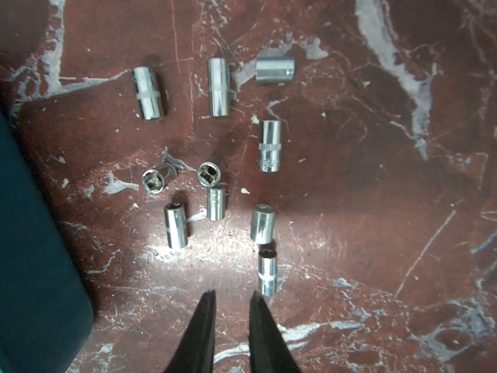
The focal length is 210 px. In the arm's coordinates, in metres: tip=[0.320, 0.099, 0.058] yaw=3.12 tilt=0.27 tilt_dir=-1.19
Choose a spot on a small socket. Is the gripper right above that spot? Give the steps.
Small socket: at (209, 172)
Where the gripper would land: (239, 247)
Gap right in the image ~ -0.015 m
Gap up in the image ~ 0.051 m
Image right, in the arm's axes = (cos(yaw), sin(yaw)) = (cos(3.12), sin(3.12)) = (-1.000, 0.022)
Image up, in the arm's axes = (-sin(yaw), cos(yaw)) = (-0.022, -1.000)
Move = gap right * image right + gap up * image up = -0.015 * (-1.000, 0.022) + 0.051 * (-0.022, -1.000) = (0.014, -0.051) m
Goal = tip + move = (0.320, 0.099) + (0.014, -0.051) = (0.334, 0.048) m
Distance to move = sqrt(0.014**2 + (-0.051)**2) = 0.053 m
Lined up (within 0.02 m)? 0.053 >= 0.02, so no
